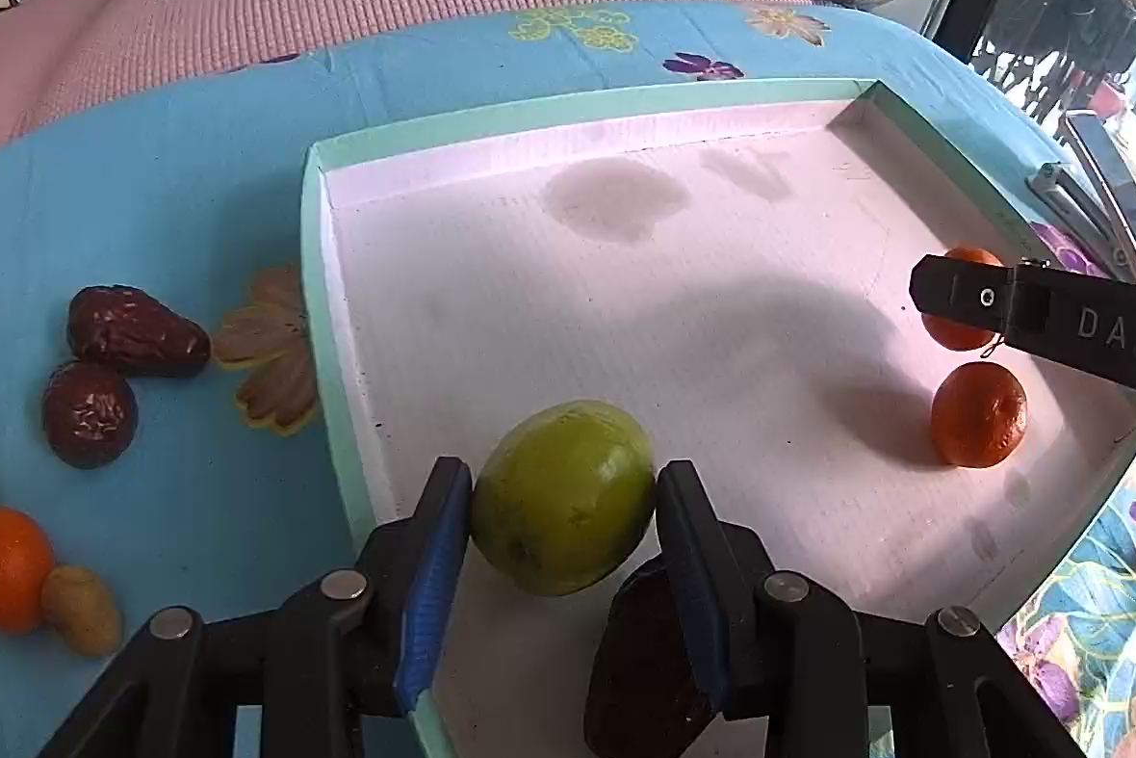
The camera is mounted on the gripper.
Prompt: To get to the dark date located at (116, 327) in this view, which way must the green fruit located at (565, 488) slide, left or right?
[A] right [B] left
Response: B

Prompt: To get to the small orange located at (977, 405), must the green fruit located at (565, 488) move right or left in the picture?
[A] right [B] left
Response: A

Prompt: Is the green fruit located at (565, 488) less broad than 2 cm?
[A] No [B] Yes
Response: A

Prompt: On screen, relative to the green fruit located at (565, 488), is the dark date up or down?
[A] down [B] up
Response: B

